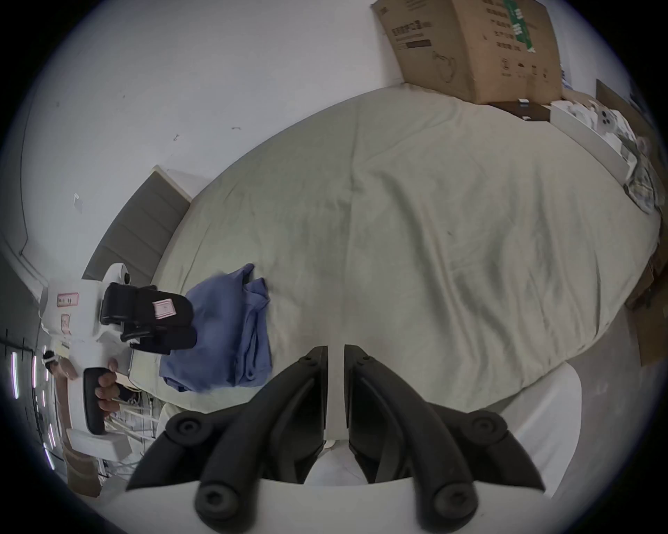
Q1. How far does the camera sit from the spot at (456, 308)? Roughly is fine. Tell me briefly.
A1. The z-distance from the camera to the spot at (456, 308) is 0.17 m.

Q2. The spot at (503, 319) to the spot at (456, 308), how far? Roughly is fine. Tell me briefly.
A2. From the spot at (503, 319) to the spot at (456, 308) it is 0.05 m.

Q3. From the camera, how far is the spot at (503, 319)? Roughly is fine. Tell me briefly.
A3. Along the camera's viewing axis, the spot at (503, 319) is 0.14 m out.

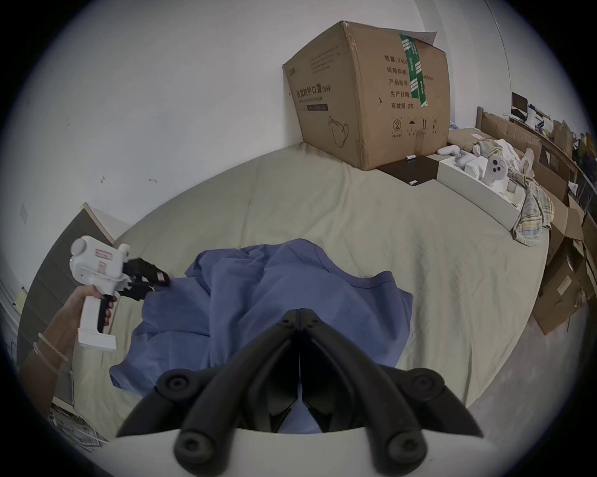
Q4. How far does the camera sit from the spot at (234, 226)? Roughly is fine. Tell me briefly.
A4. The z-distance from the camera to the spot at (234, 226) is 0.46 m.

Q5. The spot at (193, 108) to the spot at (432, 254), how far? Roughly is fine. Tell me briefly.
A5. From the spot at (193, 108) to the spot at (432, 254) it is 1.13 m.

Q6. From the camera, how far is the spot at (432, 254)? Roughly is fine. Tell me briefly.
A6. Along the camera's viewing axis, the spot at (432, 254) is 0.26 m out.

